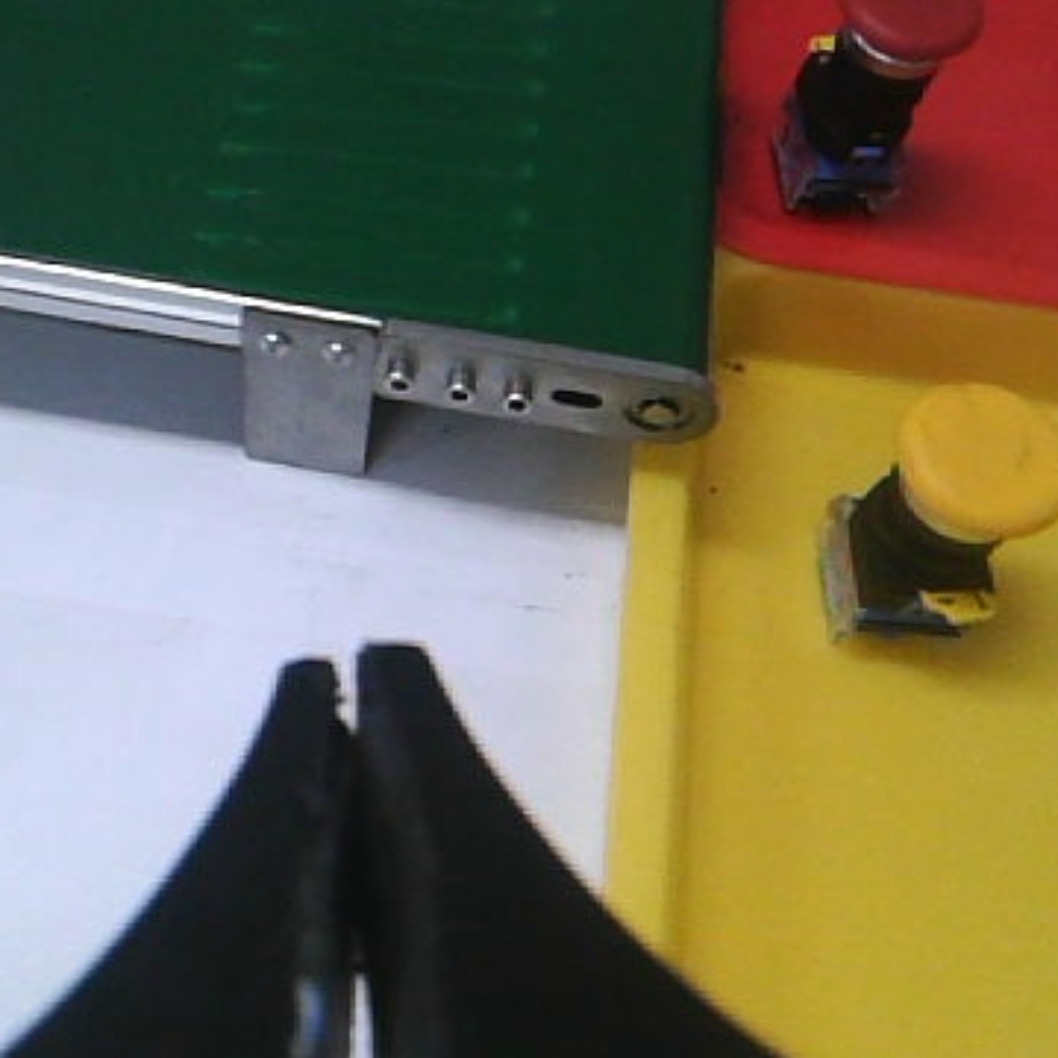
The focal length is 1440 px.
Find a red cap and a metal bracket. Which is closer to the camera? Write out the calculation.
Red cap: pixel (915, 10), depth ≈ 39.0 cm
Metal bracket: pixel (307, 360), depth ≈ 35.3 cm
Comparison: 35.3 < 39.0
Closer: metal bracket
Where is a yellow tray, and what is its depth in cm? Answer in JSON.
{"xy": [980, 868], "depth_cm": 34.4}
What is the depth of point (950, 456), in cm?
31.9
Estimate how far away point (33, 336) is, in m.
0.421
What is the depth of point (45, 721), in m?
0.358
